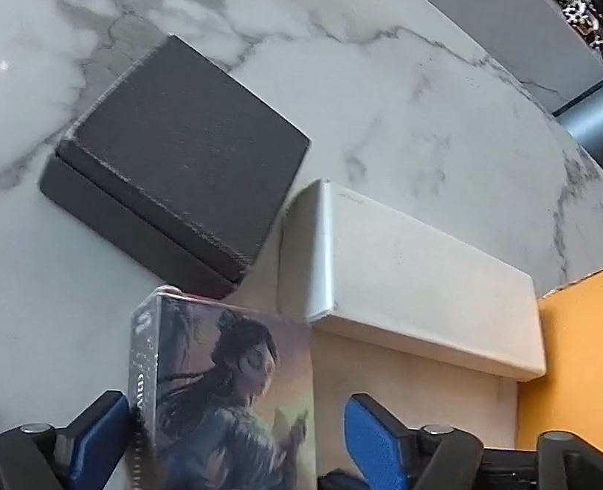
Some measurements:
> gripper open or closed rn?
Open
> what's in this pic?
A wrist-camera view of several small boxes on a marbled surface, with blue-padded gripper fingers at the bottom edge.
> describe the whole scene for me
A black box sits at the upper left on a white and grey marbled surface, with a cream box to its right and an illustrated box showing a dark-haired figure in front. Part of something orange shows at the right edge. Two dark gripper fingers with blue pads come in from the bottom, on either side of the illustrated box.
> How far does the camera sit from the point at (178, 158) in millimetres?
170mm
